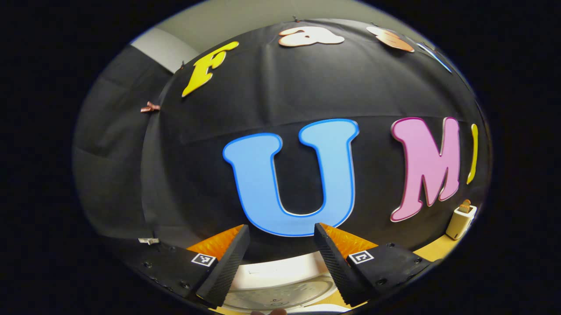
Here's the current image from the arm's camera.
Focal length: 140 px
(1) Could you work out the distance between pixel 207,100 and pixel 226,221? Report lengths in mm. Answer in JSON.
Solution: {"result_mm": 442}
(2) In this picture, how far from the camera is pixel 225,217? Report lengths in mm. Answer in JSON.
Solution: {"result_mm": 353}
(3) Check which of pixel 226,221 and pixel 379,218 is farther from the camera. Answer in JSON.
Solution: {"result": "pixel 226,221"}
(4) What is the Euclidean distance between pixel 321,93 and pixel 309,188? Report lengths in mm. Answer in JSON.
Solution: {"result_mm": 251}
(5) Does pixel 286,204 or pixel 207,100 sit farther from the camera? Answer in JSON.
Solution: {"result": "pixel 207,100"}
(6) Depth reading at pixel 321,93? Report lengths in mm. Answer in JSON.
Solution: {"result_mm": 285}
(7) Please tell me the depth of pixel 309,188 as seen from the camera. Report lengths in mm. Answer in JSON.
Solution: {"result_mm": 290}
